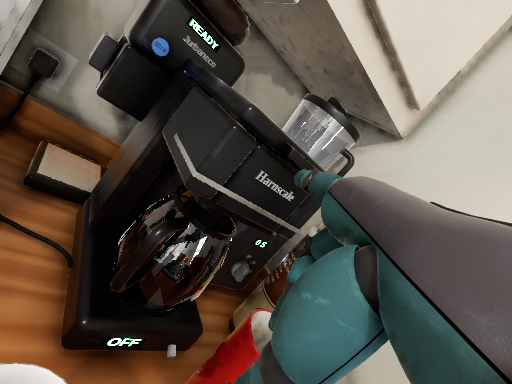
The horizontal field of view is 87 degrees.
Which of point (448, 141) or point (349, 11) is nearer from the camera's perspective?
point (349, 11)

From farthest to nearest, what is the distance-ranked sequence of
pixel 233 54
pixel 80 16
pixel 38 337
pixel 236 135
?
pixel 80 16 → pixel 233 54 → pixel 38 337 → pixel 236 135

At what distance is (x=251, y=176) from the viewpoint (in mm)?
263

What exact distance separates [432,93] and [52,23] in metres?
0.688

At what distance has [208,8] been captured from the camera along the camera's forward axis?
419 millimetres

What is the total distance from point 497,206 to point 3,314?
648 mm

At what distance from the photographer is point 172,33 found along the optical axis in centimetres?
39.7

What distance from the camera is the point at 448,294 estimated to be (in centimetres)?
5.3

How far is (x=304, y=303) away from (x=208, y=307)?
1.541ft

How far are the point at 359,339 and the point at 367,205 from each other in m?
0.041

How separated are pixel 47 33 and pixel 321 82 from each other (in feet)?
1.789

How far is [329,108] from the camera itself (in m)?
0.485

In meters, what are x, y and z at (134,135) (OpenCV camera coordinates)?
(-0.184, -0.086, 0.407)

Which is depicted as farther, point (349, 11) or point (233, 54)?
point (233, 54)

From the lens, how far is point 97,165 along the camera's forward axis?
0.581 m

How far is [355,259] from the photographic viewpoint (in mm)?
80

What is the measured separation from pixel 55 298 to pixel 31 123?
0.386m

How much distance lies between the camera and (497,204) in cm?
41.1

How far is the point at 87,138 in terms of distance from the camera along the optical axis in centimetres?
58.1

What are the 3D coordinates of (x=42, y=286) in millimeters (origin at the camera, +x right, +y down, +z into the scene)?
(-257, 114, 323)

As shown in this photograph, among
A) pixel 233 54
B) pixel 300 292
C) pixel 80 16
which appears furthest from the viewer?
pixel 80 16

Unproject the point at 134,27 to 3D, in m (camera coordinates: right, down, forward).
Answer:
(-0.174, -0.235, 0.384)

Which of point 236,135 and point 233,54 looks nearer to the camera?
point 236,135
